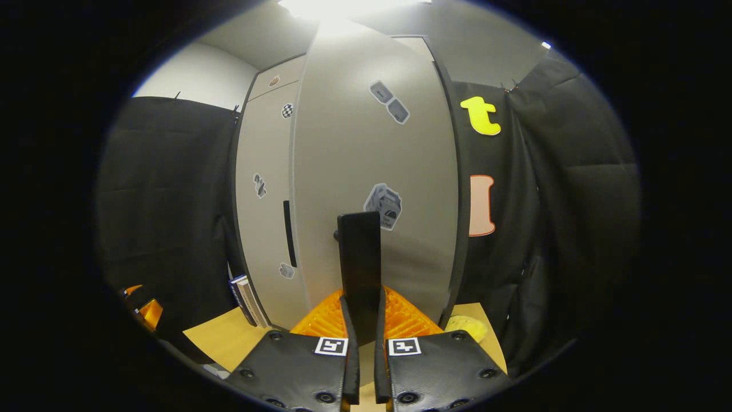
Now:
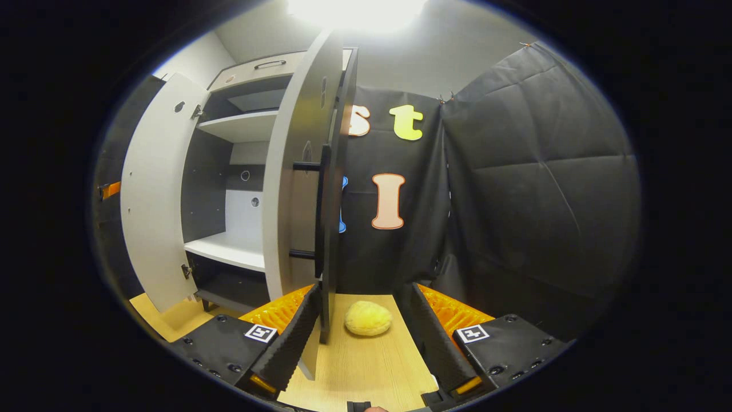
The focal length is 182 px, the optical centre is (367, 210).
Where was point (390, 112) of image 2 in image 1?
[462, 105]
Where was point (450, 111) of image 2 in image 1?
[522, 102]
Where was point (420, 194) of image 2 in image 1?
[507, 195]
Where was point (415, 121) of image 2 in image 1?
[490, 114]
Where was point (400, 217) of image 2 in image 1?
[492, 222]
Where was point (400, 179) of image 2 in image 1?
[489, 181]
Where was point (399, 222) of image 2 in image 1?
[491, 227]
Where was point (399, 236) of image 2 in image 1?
[488, 240]
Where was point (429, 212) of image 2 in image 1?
[518, 214]
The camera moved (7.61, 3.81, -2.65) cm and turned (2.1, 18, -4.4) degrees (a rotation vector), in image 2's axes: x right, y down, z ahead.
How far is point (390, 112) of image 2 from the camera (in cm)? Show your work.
Same point in image 1: (462, 105)
Lens distortion: too large to triangulate
Depth ≈ 42.5 cm
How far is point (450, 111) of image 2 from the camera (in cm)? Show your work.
Same point in image 1: (522, 102)
Lens distortion: too large to triangulate
Depth ≈ 38.4 cm
